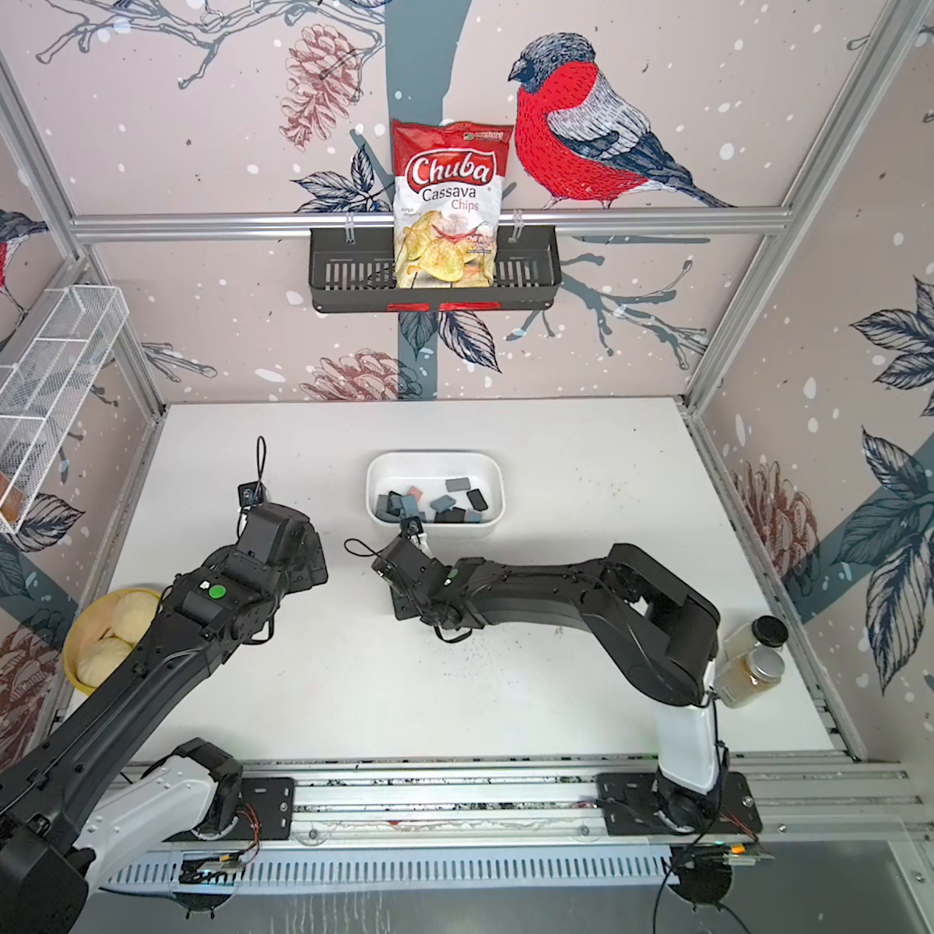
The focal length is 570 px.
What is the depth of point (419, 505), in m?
1.048
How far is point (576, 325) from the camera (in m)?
1.165
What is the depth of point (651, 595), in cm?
55.5
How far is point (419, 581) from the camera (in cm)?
73.2
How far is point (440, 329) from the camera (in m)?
1.166
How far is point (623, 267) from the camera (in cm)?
106.1
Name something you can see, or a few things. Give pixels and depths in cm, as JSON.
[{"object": "Chuba cassava chips bag", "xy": [447, 224], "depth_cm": 86.7}]
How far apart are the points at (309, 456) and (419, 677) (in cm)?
48.8
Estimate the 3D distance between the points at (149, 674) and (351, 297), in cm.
65.5
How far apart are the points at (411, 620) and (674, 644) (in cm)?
42.5
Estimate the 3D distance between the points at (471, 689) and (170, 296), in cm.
88.8
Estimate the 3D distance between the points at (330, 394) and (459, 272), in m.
0.477
